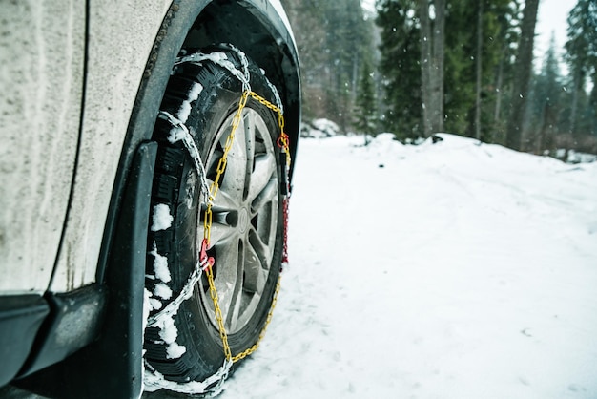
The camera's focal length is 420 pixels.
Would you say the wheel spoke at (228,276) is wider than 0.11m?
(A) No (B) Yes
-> A
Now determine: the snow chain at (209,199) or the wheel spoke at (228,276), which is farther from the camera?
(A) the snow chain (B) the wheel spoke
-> B
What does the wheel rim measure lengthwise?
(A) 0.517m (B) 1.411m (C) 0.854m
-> A
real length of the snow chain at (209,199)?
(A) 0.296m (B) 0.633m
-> B
